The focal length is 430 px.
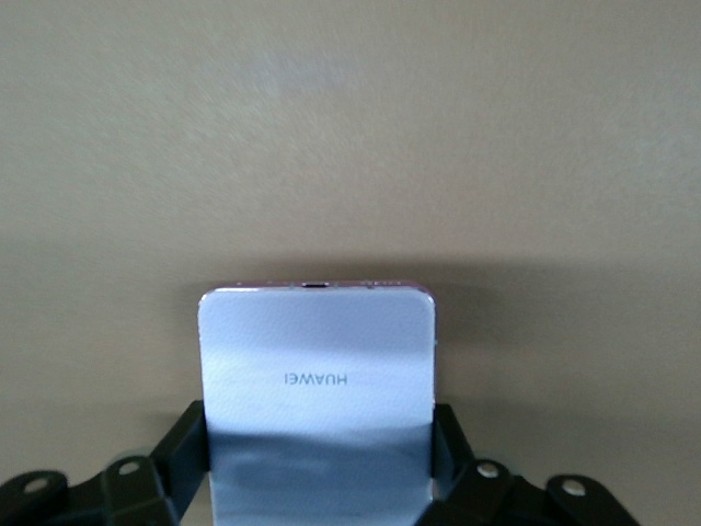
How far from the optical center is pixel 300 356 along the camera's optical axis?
5.21 inches

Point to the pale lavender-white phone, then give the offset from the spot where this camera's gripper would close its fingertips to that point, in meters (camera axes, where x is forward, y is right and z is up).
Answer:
(315, 362), offset (-0.031, -0.001, 0.029)

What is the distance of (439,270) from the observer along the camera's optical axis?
0.15 m

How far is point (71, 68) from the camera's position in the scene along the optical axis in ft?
0.47

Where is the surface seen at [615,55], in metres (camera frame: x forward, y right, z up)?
(0.144, 0.090, 0.072)

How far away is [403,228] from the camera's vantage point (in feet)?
0.49

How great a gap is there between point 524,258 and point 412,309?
0.05 metres

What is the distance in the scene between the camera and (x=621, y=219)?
0.15 meters

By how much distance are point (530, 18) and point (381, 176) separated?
73 mm

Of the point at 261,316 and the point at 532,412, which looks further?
the point at 532,412

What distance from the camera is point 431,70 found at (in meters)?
0.14

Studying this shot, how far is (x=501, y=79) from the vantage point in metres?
0.14

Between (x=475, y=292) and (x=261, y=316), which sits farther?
(x=475, y=292)

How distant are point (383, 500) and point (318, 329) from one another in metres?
0.06

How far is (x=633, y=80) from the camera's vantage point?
0.14 m

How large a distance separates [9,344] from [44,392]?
0.85 inches

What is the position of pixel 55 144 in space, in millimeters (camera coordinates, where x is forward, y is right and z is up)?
(145, -103, 42)
